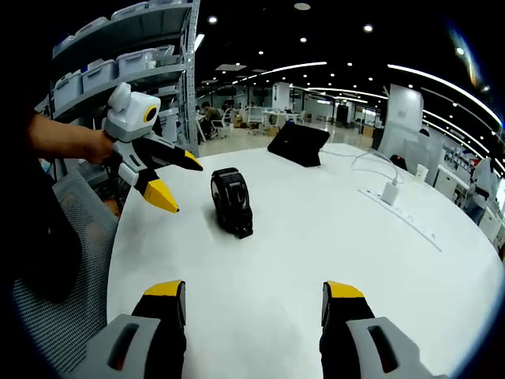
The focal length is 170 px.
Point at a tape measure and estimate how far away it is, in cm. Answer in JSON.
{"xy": [230, 200], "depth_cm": 24.0}
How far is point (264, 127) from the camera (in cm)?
443.6
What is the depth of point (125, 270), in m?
0.18
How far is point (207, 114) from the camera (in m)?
3.41
